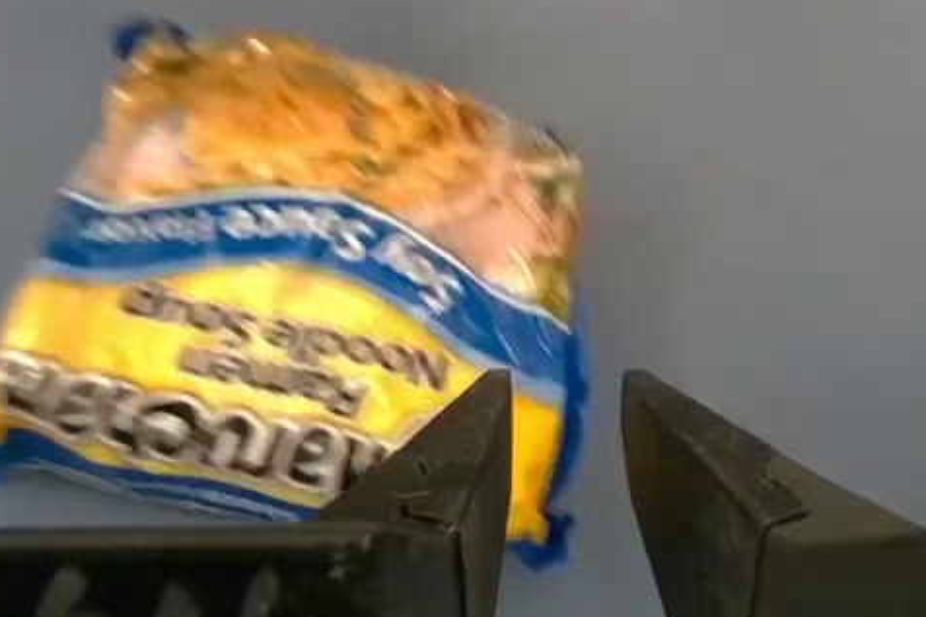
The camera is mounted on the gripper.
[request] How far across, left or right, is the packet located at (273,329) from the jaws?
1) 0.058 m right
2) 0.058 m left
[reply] 2)
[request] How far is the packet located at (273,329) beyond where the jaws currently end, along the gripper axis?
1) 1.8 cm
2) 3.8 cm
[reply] 1)
